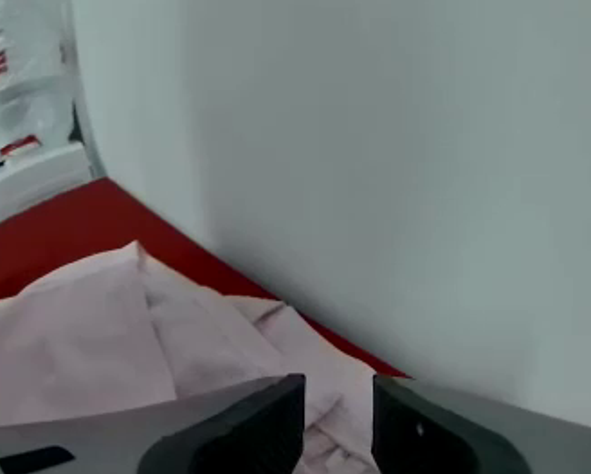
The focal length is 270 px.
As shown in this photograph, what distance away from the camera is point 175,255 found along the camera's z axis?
0.293 meters

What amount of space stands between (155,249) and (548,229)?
0.343 m

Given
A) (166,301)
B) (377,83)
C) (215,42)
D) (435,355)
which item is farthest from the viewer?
(166,301)

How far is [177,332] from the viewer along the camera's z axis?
0.181 m

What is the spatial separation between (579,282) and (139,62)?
14.71 inches

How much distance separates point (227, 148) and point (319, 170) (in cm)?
8.4

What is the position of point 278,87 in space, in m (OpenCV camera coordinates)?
(-0.010, -0.077, 0.133)

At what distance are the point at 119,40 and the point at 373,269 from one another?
15.01 inches

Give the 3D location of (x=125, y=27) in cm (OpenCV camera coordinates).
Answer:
(-19.5, -23.1, 24.2)

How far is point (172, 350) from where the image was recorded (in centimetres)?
17.1

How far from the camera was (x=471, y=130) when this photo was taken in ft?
0.259

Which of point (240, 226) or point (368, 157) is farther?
point (240, 226)

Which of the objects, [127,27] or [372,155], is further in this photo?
[127,27]

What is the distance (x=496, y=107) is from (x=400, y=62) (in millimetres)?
38

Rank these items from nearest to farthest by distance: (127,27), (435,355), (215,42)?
(435,355) → (215,42) → (127,27)

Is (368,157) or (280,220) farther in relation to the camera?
(280,220)

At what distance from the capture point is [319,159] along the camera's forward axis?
13.3cm

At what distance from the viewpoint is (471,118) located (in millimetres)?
77

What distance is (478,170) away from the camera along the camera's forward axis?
8.2cm

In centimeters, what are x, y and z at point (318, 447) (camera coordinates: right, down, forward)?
(0.9, 10.8, 11.8)

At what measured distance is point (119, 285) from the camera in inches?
8.81

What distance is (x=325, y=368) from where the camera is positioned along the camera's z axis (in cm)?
15.4

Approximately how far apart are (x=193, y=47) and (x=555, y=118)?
21.2 cm
